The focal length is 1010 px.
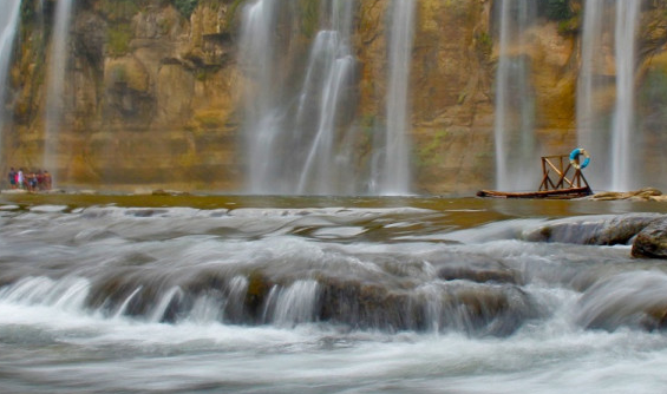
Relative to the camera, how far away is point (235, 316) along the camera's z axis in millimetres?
8191

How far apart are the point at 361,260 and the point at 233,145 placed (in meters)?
19.0

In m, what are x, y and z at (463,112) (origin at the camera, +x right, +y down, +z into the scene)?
(3.36, -2.18, 25.84)

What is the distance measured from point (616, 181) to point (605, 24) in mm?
3992

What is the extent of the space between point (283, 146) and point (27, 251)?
53.2 feet

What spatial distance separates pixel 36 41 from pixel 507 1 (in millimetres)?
13652

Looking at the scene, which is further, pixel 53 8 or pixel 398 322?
pixel 53 8

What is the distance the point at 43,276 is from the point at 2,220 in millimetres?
5574

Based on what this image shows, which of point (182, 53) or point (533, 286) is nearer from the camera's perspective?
point (533, 286)

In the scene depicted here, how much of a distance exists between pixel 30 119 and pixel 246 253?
21147mm

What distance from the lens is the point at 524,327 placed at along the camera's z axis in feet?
24.3

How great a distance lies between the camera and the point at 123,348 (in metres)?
7.35

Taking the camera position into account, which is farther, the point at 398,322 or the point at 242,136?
the point at 242,136

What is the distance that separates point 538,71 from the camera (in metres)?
25.3

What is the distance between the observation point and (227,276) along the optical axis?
8699mm

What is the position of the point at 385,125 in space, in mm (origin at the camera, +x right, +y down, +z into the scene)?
(1381, -1900, 26619)

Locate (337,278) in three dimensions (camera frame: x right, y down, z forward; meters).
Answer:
(0.03, 0.65, 8.16)

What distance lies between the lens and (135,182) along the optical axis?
2809 cm

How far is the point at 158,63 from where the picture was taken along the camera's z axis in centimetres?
2849

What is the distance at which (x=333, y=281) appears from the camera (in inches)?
320

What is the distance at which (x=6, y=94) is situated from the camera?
29.8 m
